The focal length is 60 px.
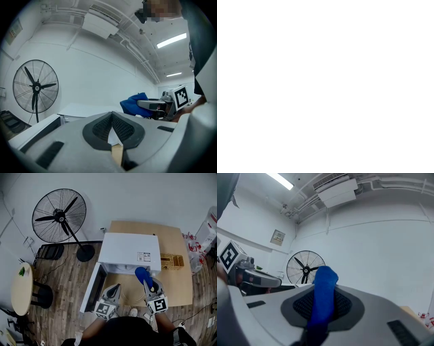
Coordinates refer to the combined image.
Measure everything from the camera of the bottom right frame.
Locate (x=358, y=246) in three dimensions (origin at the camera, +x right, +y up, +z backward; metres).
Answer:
(0.616, 0.226, -1.073)

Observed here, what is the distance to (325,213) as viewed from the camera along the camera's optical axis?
1.822 metres

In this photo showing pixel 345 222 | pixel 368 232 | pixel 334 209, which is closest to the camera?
pixel 368 232

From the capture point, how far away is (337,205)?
1.580m

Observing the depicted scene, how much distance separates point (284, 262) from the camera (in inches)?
94.95

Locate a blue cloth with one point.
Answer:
[324,277]

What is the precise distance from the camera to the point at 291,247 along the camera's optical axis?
8.239 ft

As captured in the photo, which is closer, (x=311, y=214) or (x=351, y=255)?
(x=351, y=255)

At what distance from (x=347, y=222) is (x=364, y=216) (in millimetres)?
419

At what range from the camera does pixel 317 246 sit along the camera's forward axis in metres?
1.668

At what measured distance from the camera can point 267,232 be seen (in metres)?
1.665

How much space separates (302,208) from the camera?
176.7 centimetres

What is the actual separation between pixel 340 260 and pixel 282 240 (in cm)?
240.2

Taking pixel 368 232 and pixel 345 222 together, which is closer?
pixel 368 232

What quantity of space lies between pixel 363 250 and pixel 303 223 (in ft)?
8.703

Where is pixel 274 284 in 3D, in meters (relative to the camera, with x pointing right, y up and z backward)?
(-0.135, -0.070, -0.136)

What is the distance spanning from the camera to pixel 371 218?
99.0cm

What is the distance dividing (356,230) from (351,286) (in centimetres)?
108.8
